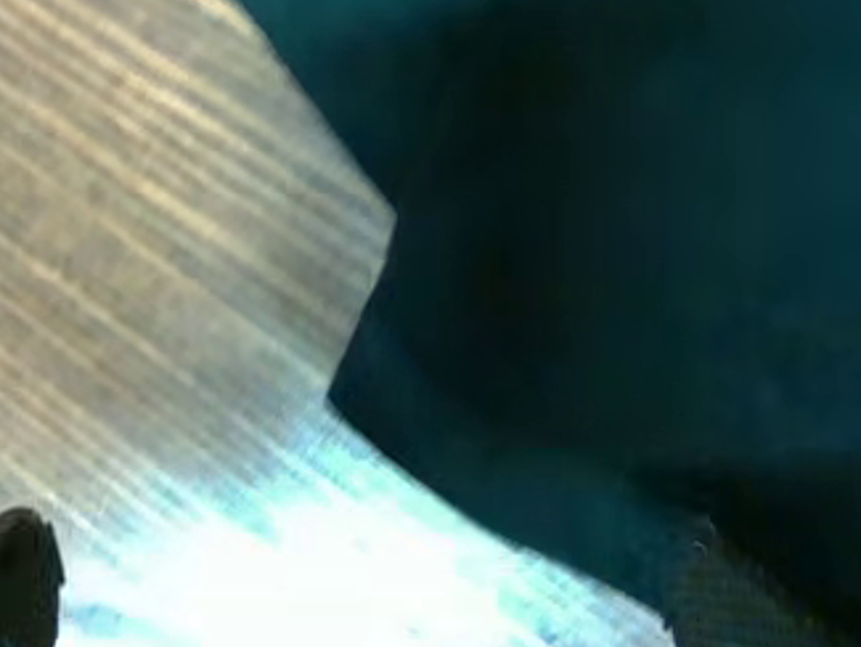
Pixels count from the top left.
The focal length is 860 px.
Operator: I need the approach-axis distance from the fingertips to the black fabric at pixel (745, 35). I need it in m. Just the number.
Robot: 0.033
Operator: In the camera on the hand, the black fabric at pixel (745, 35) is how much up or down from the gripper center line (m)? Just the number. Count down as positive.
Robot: -0.051
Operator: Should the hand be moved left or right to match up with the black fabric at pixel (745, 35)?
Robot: right
